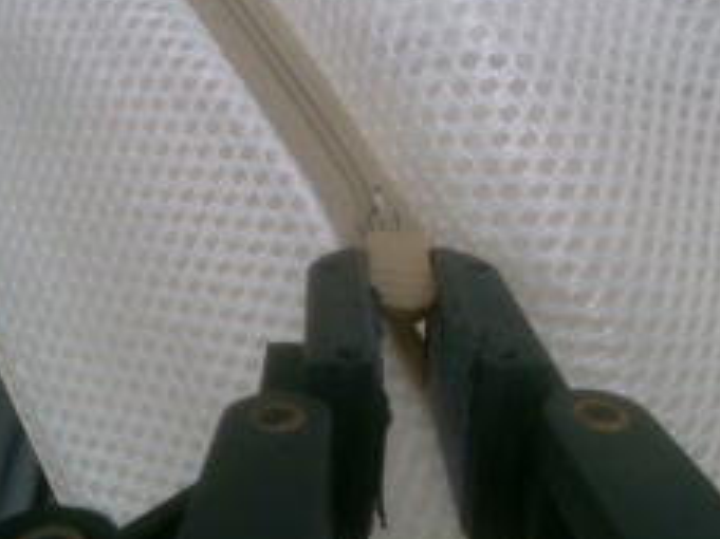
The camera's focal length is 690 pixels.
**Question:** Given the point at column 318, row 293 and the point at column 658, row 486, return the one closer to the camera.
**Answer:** That's the point at column 658, row 486.

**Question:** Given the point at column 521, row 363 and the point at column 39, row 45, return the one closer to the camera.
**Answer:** That's the point at column 521, row 363.

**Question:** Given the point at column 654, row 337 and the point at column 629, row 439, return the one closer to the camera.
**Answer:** That's the point at column 629, row 439.

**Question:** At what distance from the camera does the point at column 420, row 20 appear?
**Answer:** 5.5 inches from the camera.

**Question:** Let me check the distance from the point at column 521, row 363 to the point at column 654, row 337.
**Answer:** Around 2.3 inches.

